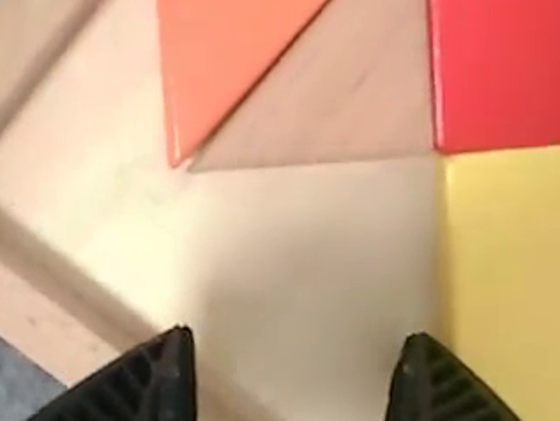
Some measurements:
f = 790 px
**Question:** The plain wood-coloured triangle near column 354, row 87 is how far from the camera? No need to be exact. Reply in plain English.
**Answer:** The plain wood-coloured triangle near column 354, row 87 lies at roughly 5 inches from the camera.

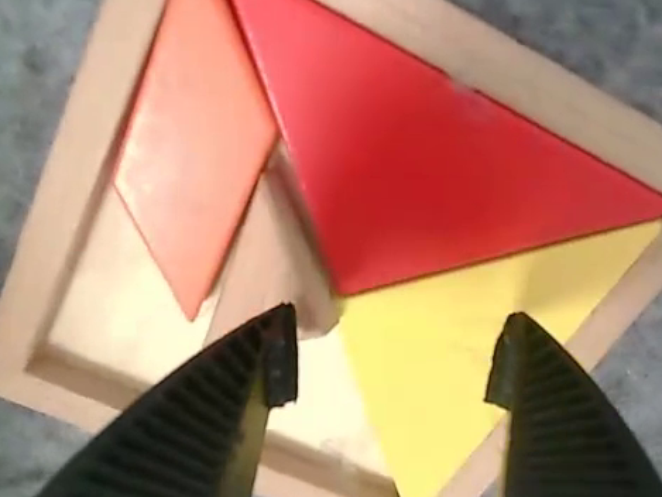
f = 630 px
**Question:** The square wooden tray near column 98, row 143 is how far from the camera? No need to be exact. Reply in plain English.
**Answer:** The square wooden tray near column 98, row 143 lies at roughly 5 inches from the camera.

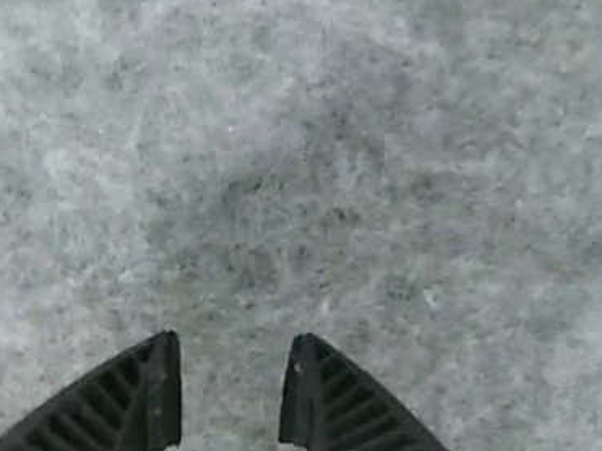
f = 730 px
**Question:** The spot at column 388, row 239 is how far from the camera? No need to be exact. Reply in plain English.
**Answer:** The spot at column 388, row 239 lies at roughly 6 inches from the camera.

